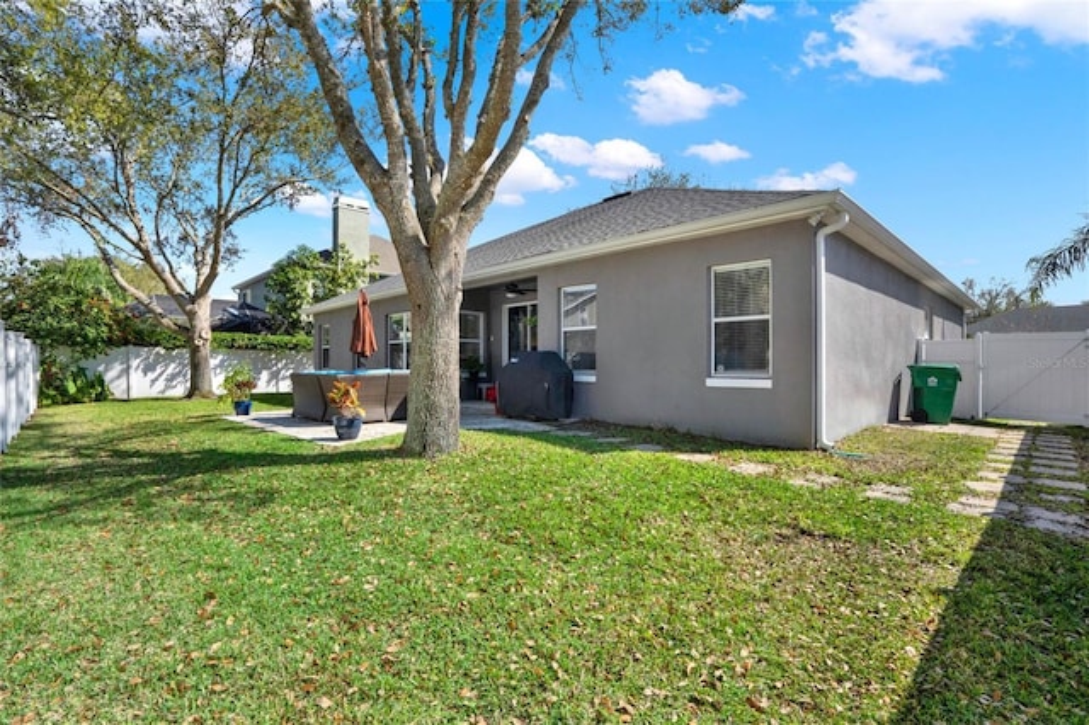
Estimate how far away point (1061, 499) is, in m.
4.781
